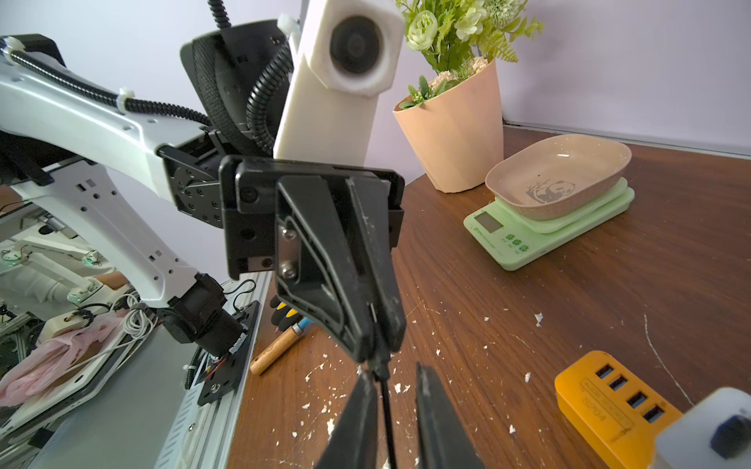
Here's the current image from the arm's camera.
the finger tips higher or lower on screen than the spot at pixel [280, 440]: Higher.
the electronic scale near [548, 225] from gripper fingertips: 304 mm.
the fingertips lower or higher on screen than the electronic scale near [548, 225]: Lower.
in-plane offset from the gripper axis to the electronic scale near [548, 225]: Right 192 mm, down 44 mm.
